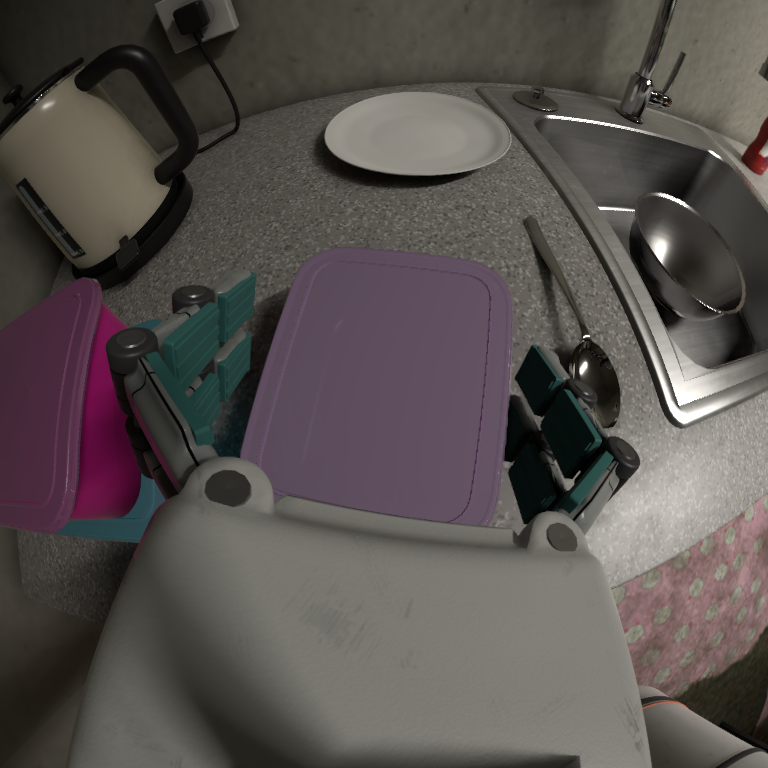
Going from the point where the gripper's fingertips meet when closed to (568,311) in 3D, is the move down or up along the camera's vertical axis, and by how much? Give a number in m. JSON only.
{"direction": "up", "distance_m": 0.041}

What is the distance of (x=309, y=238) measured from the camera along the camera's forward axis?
26.9 cm

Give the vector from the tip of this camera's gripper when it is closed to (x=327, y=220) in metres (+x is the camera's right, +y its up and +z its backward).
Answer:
(-0.050, 0.130, -0.126)

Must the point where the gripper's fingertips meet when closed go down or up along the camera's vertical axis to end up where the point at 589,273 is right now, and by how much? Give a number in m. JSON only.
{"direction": "up", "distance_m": 0.078}

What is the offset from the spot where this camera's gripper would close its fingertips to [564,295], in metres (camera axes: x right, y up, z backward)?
(0.137, 0.055, -0.085)

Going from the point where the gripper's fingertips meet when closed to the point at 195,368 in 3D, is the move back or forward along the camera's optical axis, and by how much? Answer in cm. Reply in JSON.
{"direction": "back", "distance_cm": 5.5}

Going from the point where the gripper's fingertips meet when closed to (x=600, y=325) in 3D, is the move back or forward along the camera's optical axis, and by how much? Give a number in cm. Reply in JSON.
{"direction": "forward", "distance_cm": 7.4}

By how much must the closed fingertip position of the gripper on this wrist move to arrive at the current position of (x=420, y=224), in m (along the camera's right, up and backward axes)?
(0.029, 0.120, -0.116)

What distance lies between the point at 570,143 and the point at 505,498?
494 mm

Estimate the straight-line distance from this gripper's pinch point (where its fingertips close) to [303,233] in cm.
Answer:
18.4

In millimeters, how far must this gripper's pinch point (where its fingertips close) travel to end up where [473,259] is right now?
147

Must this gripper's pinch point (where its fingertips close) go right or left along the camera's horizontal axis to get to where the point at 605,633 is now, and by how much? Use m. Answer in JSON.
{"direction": "right", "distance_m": 0.036}

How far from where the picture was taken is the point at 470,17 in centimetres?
26.3

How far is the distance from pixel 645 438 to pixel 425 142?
341 millimetres

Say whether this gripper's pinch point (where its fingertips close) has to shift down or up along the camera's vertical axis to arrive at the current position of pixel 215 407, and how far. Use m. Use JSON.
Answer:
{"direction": "down", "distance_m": 0.022}

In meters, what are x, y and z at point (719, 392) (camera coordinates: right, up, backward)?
(0.282, -0.007, -0.192)

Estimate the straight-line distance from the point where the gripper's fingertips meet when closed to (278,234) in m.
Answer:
0.197

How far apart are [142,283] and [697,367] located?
514mm

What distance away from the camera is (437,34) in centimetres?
29.2

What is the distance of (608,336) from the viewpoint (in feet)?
0.719
